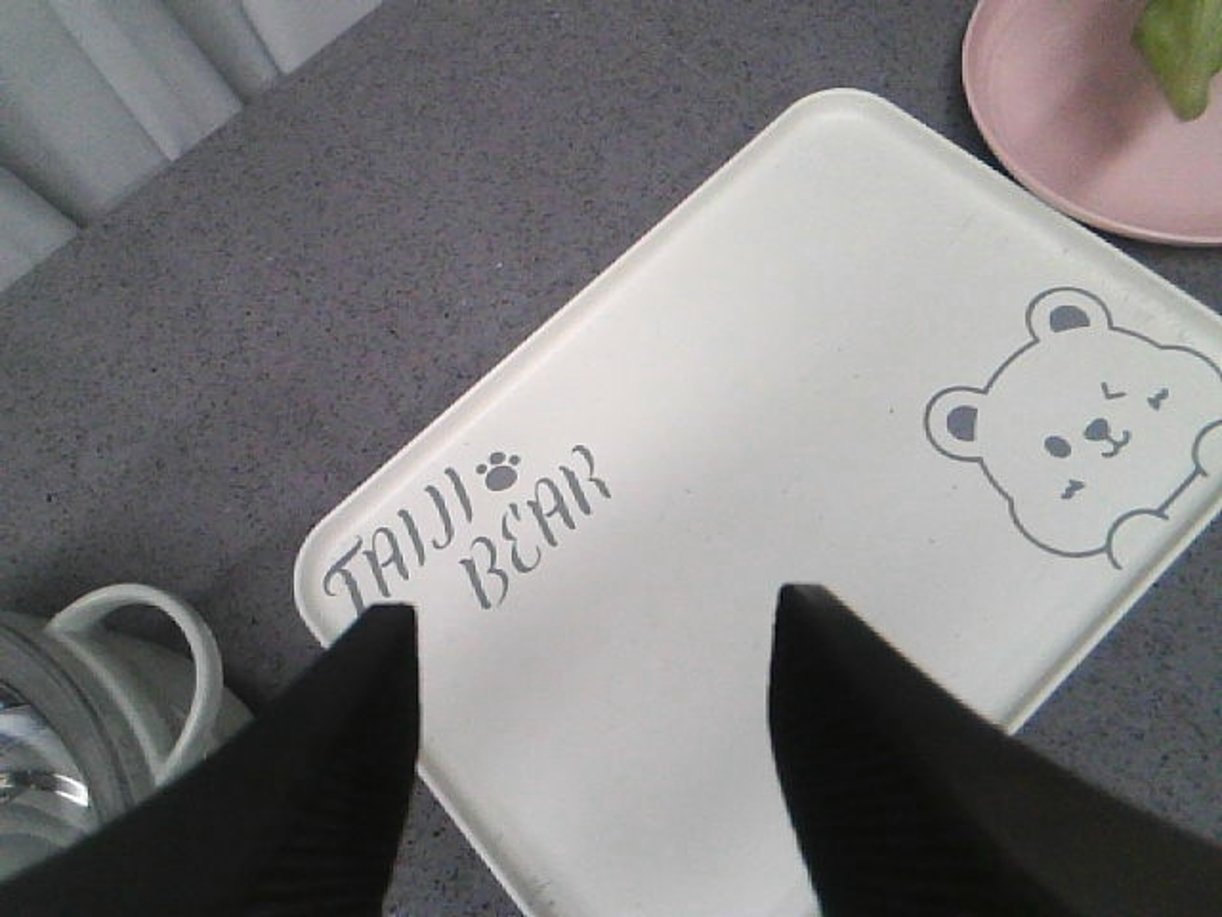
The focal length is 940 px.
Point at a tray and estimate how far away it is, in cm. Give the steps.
Position in the image: (850, 377)
Edge pixels: (454, 816), (1105, 243)
Span in pixels = sqrt((1105 - 454)^2 + (816 - 243)^2) = 867 px
Actual span ≈ 37.3 cm
Distance from the camera = focal length * actual span / span in pixels = 940 * 37.3 / 867 = 40.4 cm
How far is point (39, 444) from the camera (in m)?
0.500
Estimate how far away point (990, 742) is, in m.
0.082
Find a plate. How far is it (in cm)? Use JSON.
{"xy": [1072, 109], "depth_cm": 46.2}
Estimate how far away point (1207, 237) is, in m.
0.404
